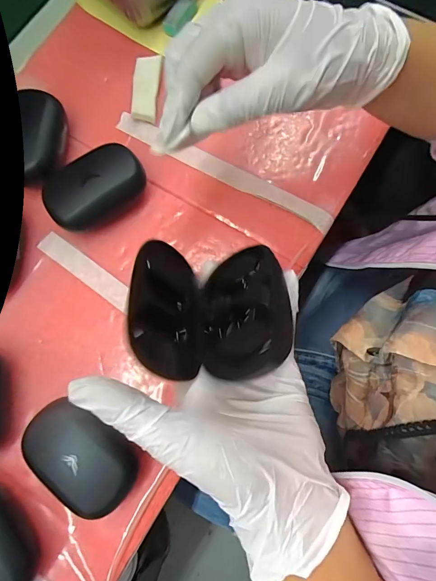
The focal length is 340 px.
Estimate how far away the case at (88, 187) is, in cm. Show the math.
Opposite edges: (49, 215), (141, 163)
Real size ≈ 9.0 cm
Size in the image = √((141 − 49)² + (215 − 163)²) = 106 px
Depth = focal length × real size / size in the image = 340 × 9.0 / 106 = 28.9 cm
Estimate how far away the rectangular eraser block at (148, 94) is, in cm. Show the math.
Opposite edges: (152, 55), (144, 122)
Real size ≈ 6.4 cm
Size in the image = √((152 − 144)² + (122 − 55)²) = 67 px
Depth = focal length × real size / size in the image = 340 × 6.4 / 67 = 32.5 cm
